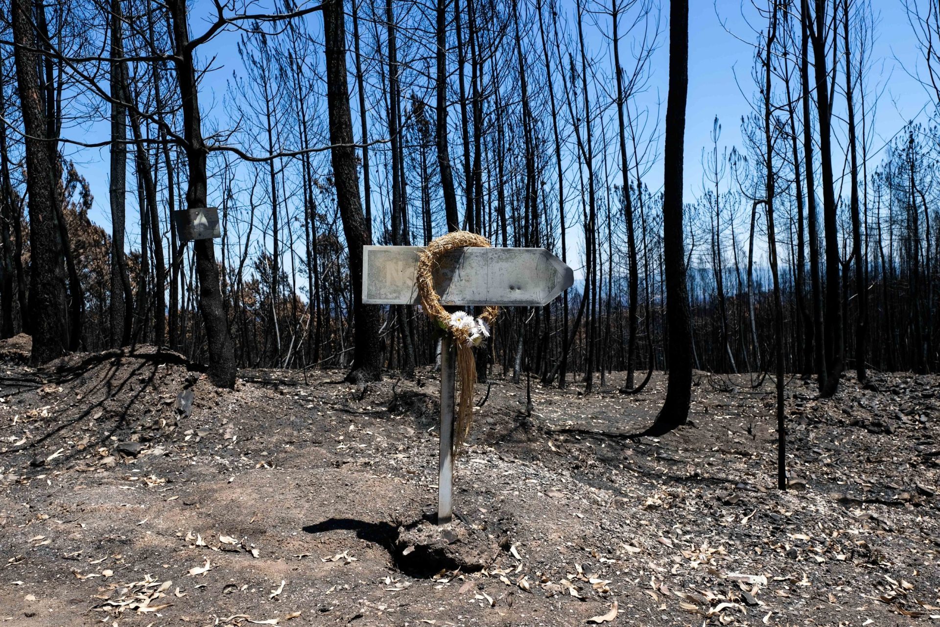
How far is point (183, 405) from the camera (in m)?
6.02
